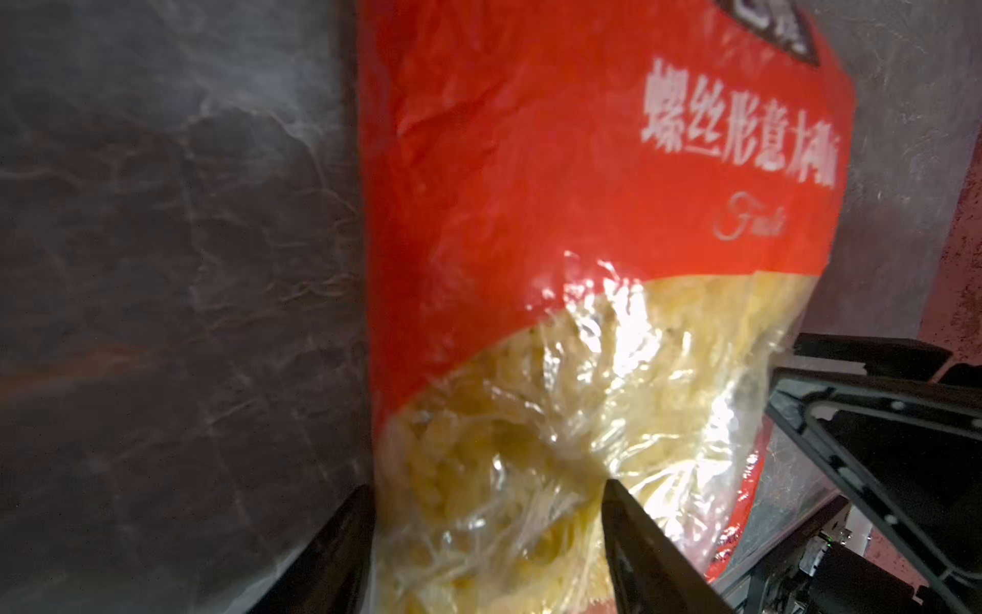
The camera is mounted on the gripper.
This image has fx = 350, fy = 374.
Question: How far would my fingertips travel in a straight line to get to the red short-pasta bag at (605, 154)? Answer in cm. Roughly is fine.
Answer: 9 centimetres.

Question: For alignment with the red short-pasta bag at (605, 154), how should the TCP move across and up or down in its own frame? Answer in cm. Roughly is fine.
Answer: 2 centimetres to the right; 8 centimetres up.

